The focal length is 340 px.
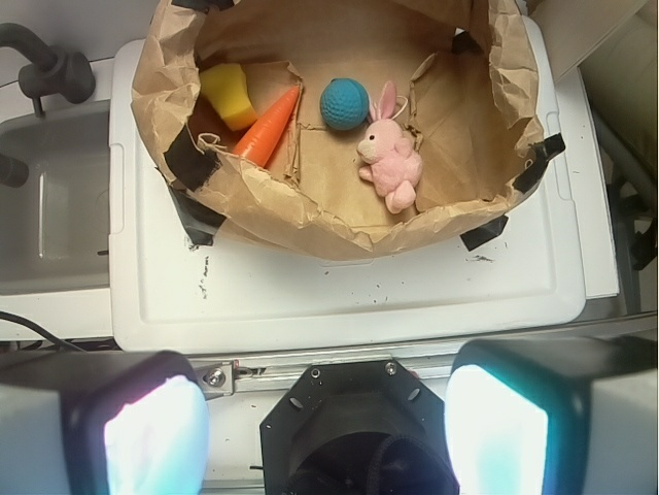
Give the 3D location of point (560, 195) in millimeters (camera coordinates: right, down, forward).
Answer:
(219, -51, 288)

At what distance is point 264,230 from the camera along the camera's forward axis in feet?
0.604

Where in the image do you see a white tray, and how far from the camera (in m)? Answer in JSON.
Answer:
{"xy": [339, 294], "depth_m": 0.286}

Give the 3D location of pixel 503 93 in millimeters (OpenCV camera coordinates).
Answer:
(118, -99, 202)

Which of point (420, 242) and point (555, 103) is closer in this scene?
point (420, 242)

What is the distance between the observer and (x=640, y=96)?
38.9 centimetres

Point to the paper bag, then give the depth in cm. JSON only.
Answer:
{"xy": [309, 212], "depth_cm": 16.5}

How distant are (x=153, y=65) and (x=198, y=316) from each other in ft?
0.628

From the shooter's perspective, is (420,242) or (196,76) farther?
(196,76)

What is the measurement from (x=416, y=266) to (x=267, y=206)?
162 millimetres

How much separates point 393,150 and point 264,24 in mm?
156

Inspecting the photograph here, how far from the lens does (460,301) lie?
0.281 meters

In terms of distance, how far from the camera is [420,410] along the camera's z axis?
0.817ft

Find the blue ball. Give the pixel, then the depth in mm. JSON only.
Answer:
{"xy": [345, 103], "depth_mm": 265}

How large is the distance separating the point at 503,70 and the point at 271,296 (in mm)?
231

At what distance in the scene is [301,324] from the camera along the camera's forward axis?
28.5cm

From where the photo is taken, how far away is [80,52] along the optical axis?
1.026 ft

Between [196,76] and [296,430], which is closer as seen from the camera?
[196,76]

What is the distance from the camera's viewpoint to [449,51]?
0.293 metres

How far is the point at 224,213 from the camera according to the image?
7.45 inches
